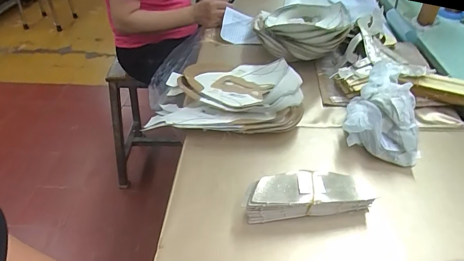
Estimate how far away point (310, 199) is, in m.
0.448
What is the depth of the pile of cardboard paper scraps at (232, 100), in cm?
68.5
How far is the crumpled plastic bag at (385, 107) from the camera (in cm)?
59.4
